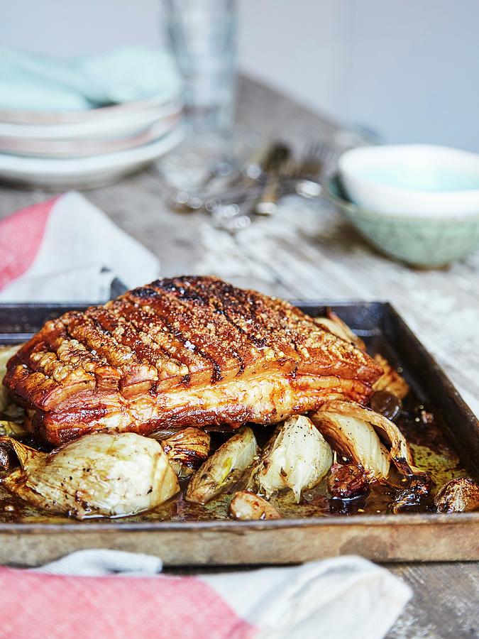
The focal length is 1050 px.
Calculate the distance from point (x=292, y=333) to the roasted fennel wedge at (x=365, y=438). (Unit: centimeters)
Answer:
About 9.3 cm.
Tell me the distance between point (x=187, y=501) and point (x=229, y=451). (Unit: centimeters)
Answer:
About 4.4 cm.
From the camera, how far is the roasted fennel wedge at (x=365, y=438)? (Unit: centimeters)
Answer:
About 68.0 cm.
Is point (x=187, y=501) nearer than 94 cm to the camera or not? Answer yes or no.
Answer:
Yes.
